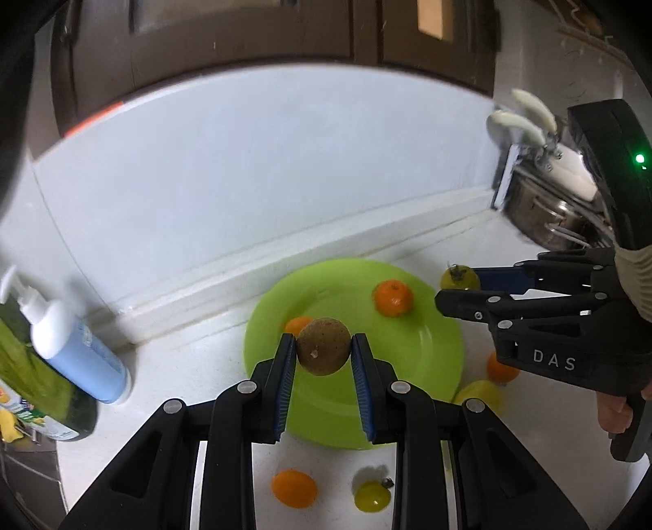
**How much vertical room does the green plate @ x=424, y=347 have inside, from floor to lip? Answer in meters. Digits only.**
0.016

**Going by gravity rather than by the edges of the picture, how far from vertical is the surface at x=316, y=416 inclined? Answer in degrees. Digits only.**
72

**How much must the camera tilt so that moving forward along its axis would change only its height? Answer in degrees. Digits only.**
48

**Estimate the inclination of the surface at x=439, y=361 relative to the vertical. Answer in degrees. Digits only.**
72

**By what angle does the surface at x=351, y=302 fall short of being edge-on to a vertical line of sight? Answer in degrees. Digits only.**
87

